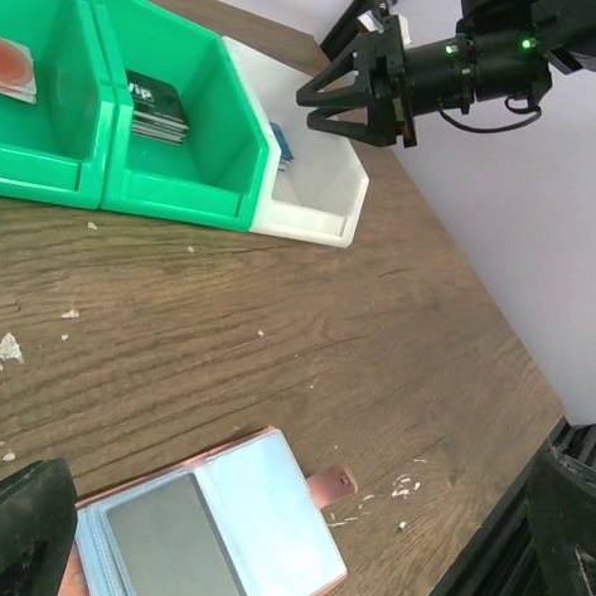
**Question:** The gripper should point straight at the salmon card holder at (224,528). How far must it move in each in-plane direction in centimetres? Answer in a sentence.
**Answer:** To face the salmon card holder at (224,528) head-on, the hand should translate 4.1cm left and 15.3cm down.

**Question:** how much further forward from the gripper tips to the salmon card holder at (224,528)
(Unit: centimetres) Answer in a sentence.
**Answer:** Ignoring sideways offset, the salmon card holder at (224,528) is ahead of the fingertips along the approach axis by 12.3cm.

